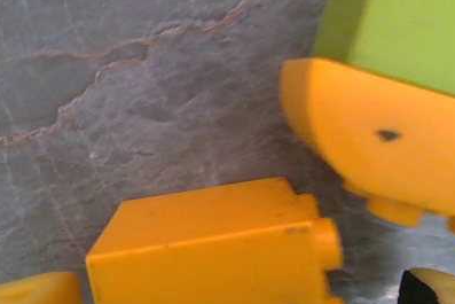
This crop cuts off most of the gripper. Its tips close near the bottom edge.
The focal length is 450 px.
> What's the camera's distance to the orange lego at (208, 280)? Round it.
8cm
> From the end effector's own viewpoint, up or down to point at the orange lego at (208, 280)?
up
